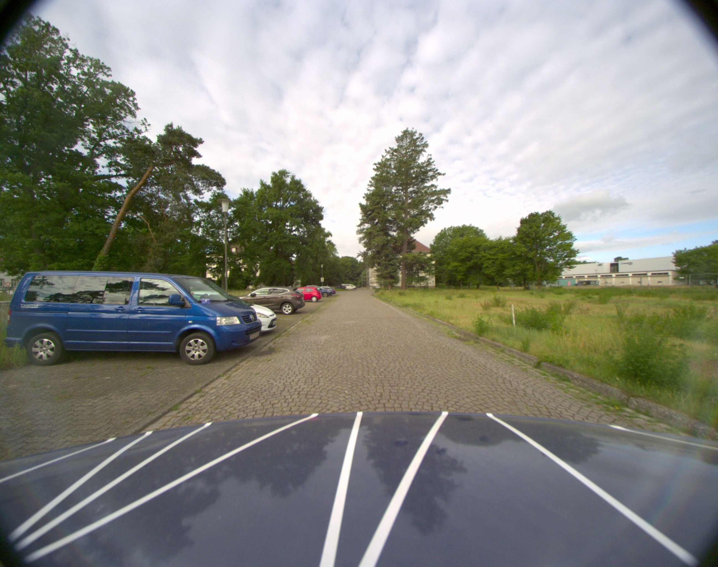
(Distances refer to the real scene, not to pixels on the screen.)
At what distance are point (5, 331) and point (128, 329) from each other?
7.85ft

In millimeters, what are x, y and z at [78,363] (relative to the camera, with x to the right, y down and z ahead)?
(-6489, 1768, 5796)

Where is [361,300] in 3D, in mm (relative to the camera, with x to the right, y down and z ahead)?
(108, 1403, 24873)

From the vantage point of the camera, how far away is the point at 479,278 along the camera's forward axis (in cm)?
4959

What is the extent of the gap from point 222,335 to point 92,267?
36601mm

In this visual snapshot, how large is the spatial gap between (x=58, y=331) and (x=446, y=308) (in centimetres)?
1518

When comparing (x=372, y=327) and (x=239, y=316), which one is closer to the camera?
(x=239, y=316)

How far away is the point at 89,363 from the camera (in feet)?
18.8

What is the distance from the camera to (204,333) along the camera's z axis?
5.14 m

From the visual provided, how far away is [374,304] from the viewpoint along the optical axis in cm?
1955

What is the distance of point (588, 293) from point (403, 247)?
30955 millimetres

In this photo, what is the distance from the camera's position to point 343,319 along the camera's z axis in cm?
1238

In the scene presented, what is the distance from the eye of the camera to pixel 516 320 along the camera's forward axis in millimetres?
8543

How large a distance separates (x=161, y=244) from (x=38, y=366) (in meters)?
28.3

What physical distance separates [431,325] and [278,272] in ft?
148

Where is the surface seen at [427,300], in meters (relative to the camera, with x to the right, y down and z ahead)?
(5.73, 1.21, 21.48)

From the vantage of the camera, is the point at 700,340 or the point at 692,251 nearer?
the point at 700,340

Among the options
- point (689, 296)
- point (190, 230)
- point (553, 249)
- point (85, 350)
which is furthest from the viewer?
point (190, 230)

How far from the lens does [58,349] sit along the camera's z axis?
501 cm

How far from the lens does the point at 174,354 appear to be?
5189 millimetres

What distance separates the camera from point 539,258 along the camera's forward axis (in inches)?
1376

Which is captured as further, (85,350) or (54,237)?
(54,237)

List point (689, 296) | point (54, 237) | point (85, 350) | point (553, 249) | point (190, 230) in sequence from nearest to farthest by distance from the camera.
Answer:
point (85, 350)
point (689, 296)
point (54, 237)
point (553, 249)
point (190, 230)
